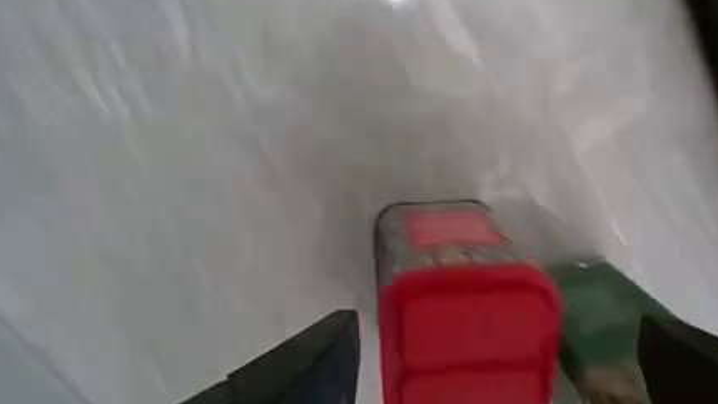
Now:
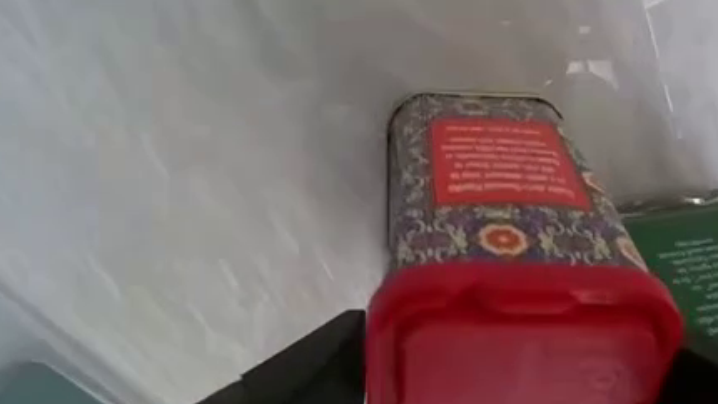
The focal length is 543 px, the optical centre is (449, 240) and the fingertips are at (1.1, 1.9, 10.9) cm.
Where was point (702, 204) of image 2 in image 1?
[586, 267]
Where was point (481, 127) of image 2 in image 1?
[439, 214]
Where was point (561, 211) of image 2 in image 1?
[487, 246]
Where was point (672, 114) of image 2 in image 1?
[558, 209]
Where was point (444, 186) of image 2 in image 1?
[418, 240]
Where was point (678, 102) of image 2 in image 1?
[561, 202]
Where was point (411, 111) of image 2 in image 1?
[392, 212]
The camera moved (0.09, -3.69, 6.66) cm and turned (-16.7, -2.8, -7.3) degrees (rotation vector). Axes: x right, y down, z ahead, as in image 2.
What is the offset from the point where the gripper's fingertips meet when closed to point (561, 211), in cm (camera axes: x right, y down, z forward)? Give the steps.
Same point in image 1: (487, 246)
Lens distortion: small
Without the rotation = (487, 246) rotated by (16.7, 2.8, 7.3) degrees = (525, 91)
Shift in y = 91 - 211 = -120 px
Pixels from centre = 91 - 240 = -149 px
Depth = (focal length × move down - pixels from centre × move ahead) / shift = (543 × (-3.69) - (-149) × 6.66) / (-120) = (-2003.67 - (-992.34)) / (-120) = -1011.33 / (-120) = 8.4 cm
Right of the camera = (x - centre x) × depth / focal length = (561 - 449) × 8.4 / 543 = 1.7 cm
Down from the camera = (y - centre y) × depth / focal length = (211 - 240) × 8.4 / 543 = -0.4 cm
From the fingertips = (right, down, depth) - fingertips = (1.7, -0.4, 8.4) - (1.1, 1.9, 10.9) = (0.6, -2.3, -2.5) cm
Between the fingers? no
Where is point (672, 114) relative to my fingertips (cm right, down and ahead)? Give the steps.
Same point in image 1: (558, 209)
Lens distortion: small
Without the rotation = (558, 209) rotated by (16.7, 2.8, 7.3) degrees = (607, 59)
Shift in x = 607 - 672 = -65 px
Pixels from centre = 607 - 449 = 158 px
Depth = (focal length × move right - pixels from centre × move ahead) / shift = (543 × 0.09 - 158 × 6.66) / (-65) = (48.87 - 1052.28) / (-65) = -1003.41 / (-65) = 15.4 cm
Right of the camera = (x - centre x) × depth / focal length = (672 - 449) × 15.4 / 543 = 6.3 cm
Down from the camera = (y - centre y) × depth / focal length = (114 - 240) × 15.4 / 543 = -3.6 cm
From the fingertips = (right, down, depth) - fingertips = (6.3, -3.6, 15.4) - (1.1, 1.9, 10.9) = (5.2, -5.5, 4.5) cm
Between the fingers? no
